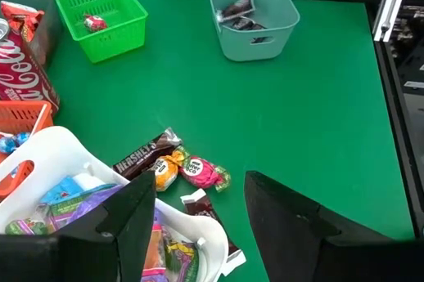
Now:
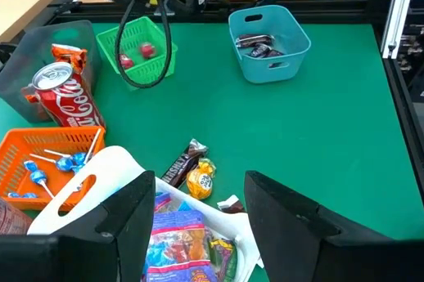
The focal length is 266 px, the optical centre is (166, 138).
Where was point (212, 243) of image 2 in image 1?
[169, 248]
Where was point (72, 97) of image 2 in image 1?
[9, 63]
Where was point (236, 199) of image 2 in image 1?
[204, 193]
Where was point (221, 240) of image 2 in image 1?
[181, 244]
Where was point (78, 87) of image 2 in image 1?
[17, 51]
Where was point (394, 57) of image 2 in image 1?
[386, 40]
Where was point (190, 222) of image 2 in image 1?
hidden
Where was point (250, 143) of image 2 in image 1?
[225, 128]
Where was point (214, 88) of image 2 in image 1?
[189, 64]
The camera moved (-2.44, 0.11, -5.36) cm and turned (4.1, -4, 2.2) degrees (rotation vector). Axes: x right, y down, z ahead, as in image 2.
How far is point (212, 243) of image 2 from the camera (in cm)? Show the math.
Match in image 1: (169, 248)
Lens distortion: small
With the camera's turn undone = (169, 248) rotated by (-4.1, 4, -2.2) degrees = (193, 271)
Shift in y = 271 − 243 = 28 px
Pixels from centre = 271 − 138 = 133 px
Depth = (focal length × move down − pixels from centre × move ahead) ÷ shift = (266 × 0.11 − 133 × (-5.36)) ÷ 28 = (29.26 − (-712.88)) ÷ 28 = 742.14 ÷ 28 = 26.5 cm
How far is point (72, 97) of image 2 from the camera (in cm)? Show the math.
Match in image 1: (9, 63)
Lens distortion: small
With the camera's turn undone = (9, 63) rotated by (-4.1, 4, -2.2) degrees = (33, 91)
Shift in x = 33 − 72 = -39 px
Pixels from centre = 33 − 166 = -133 px
Depth = (focal length × move right − pixels from centre × move ahead) ÷ shift = (266 × (-2.44) − (-133) × (-5.36)) ÷ (-39) = (-649.04 − 712.88) ÷ (-39) = -1361.92 ÷ (-39) = 34.9 cm
